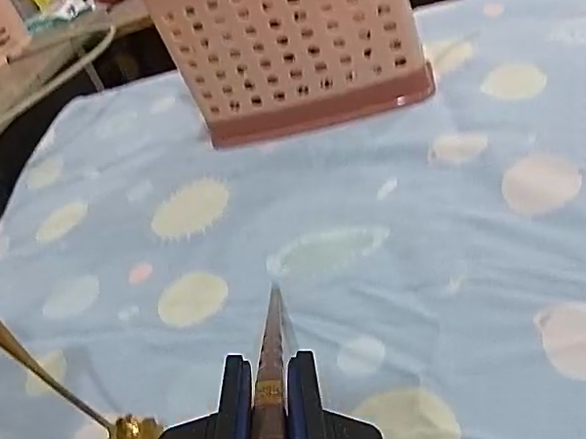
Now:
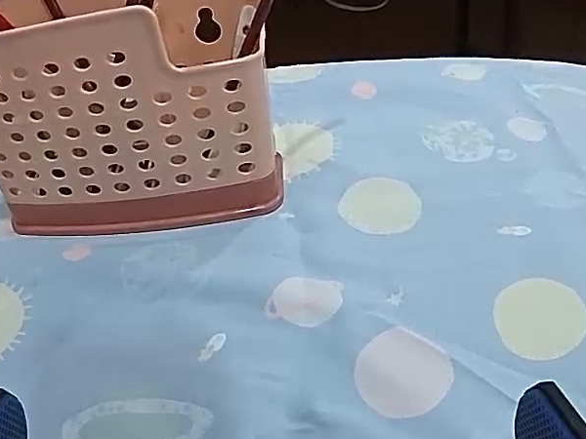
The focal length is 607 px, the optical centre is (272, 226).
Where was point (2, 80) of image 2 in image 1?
[197, 12]
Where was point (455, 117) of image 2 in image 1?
[570, 18]
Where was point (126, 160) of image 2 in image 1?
[303, 65]
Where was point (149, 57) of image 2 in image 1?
out of view
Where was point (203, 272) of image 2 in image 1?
[375, 143]
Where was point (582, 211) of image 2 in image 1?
out of view
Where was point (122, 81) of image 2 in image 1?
out of view
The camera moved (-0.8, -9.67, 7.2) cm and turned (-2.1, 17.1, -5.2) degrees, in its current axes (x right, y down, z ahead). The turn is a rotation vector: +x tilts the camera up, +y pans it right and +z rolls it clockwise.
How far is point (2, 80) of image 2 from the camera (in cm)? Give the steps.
Match in image 1: (197, 12)
Lens distortion: too large to triangulate
Depth by eye: about 30.4 cm
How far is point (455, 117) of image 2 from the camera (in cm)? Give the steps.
Match in image 1: (570, 18)
Lens distortion: too large to triangulate
Depth by eye: about 42.9 cm
